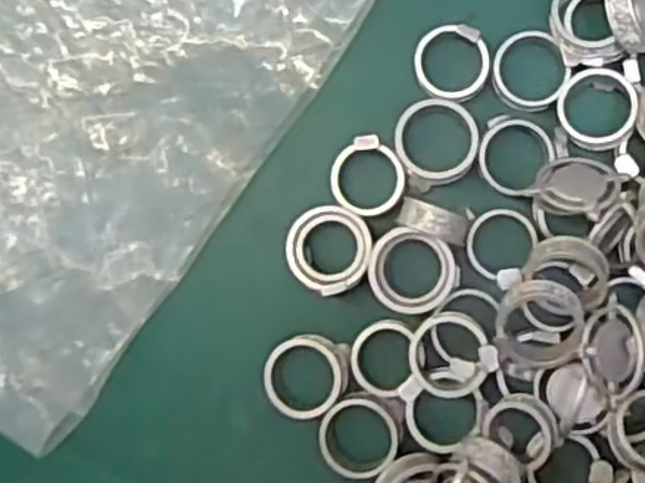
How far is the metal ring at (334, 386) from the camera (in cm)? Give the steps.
Endpoints: (304, 334), (304, 421)
Actual size: about 2.8 cm
Apparent size = 421 - 334 = 87 px
Focal length: about 840 px
Depth = focal length * actual size / apparent size = 840 * 2.8 / 87 = 27.0 cm
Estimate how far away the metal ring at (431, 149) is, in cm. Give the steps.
Endpoints: (436, 98), (436, 186)
Actual size: about 2.9 cm
Apparent size = 186 - 98 = 88 px
Depth = focal length * actual size / apparent size = 840 * 2.9 / 88 = 27.7 cm
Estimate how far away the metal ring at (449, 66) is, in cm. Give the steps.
Endpoints: (454, 24), (454, 102)
Actual size: about 2.6 cm
Apparent size = 102 - 24 = 78 px
Depth = focal length * actual size / apparent size = 840 * 2.6 / 78 = 28.0 cm
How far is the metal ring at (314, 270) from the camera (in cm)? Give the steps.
Endpoints: (328, 205), (328, 296)
Actual size: about 3.0 cm
Apparent size = 296 - 205 = 91 px
Depth = focal length * actual size / apparent size = 840 * 3.0 / 91 = 27.7 cm
